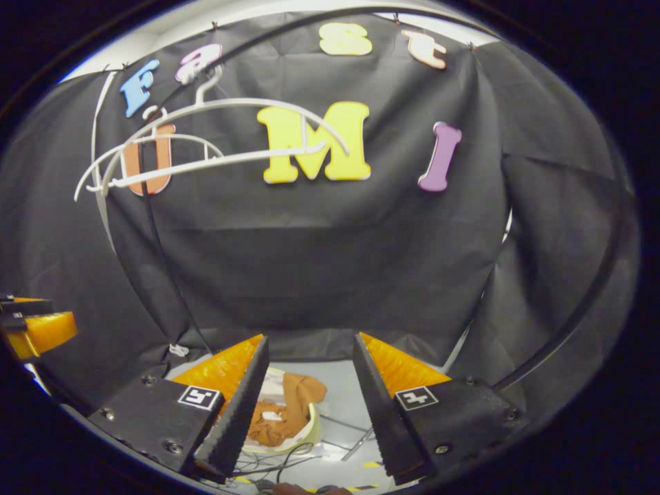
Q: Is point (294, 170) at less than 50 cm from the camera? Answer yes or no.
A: no
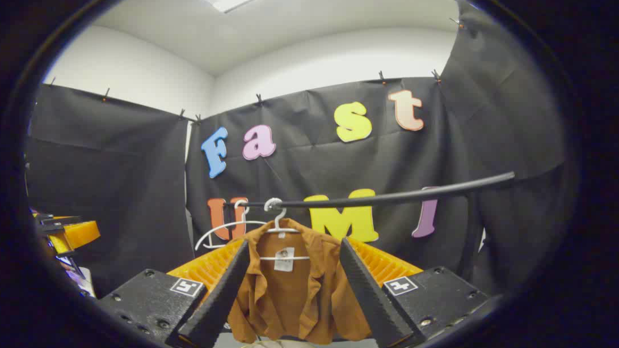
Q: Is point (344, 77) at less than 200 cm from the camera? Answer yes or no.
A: yes
